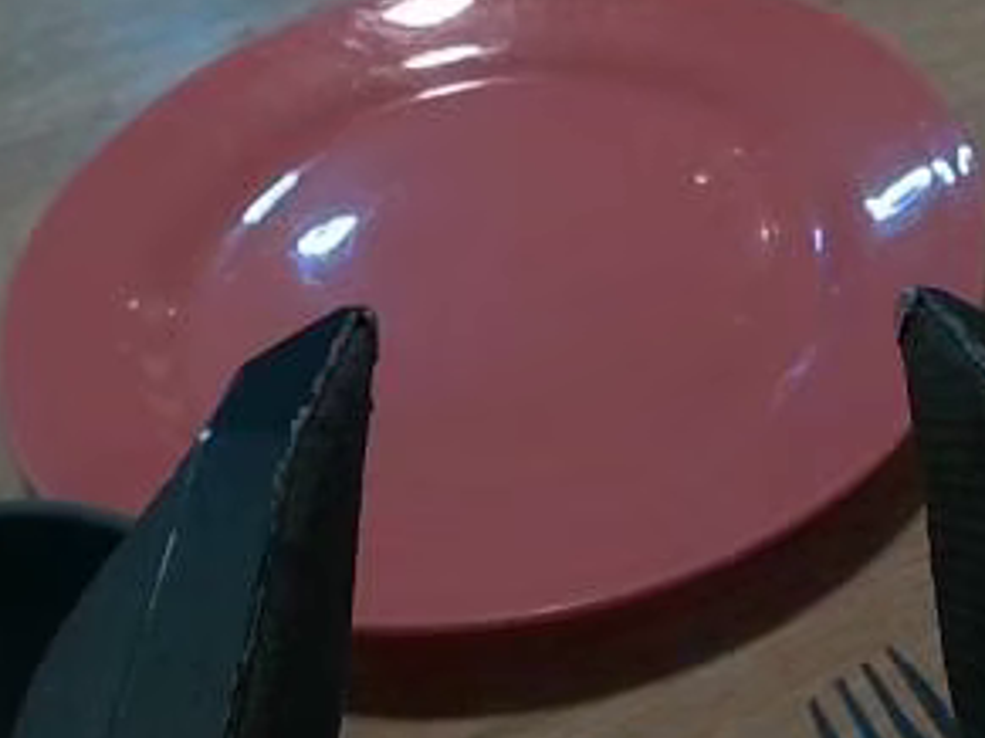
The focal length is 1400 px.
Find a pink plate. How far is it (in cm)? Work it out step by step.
Position in the image: (631, 208)
Edges: (4, 408), (983, 195)
Size in the image = √((983 - 4)² + (408 - 195)²) = 1002 px
True size ≈ 19.6 cm
Depth = focal length × true size / size in the image = 1400 × 19.6 / 1002 = 27.4 cm
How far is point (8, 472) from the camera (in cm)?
27.1
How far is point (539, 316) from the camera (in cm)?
27.7
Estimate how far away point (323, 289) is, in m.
0.29
